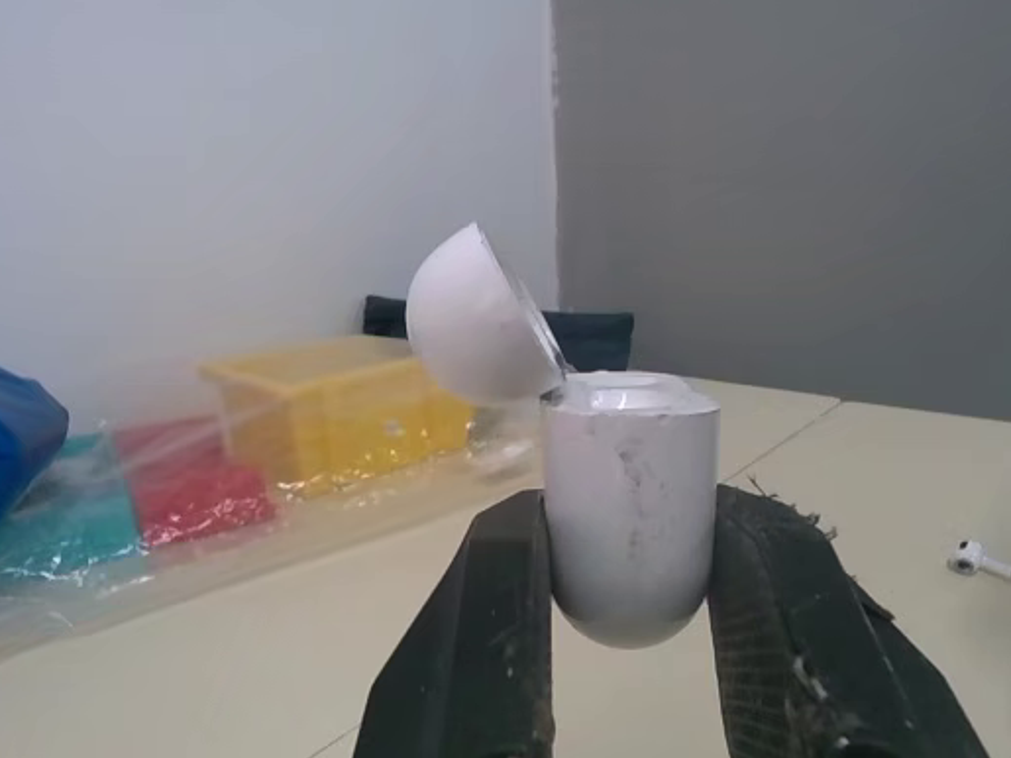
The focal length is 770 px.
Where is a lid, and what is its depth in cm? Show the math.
Position in the image: (478, 330)
Opposite edges: (428, 260), (523, 397)
Span in pixels = √((523 - 428)² + (397 - 260)²) = 167 px
True span ≈ 2.0 cm
Depth = focal length · true span / span in pixels = 770 · 2.0 / 167 = 9.2 cm
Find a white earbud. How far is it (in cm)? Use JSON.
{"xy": [966, 560], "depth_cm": 37.6}
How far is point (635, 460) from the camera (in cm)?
8.1
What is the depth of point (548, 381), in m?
0.094
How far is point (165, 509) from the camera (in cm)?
45.2
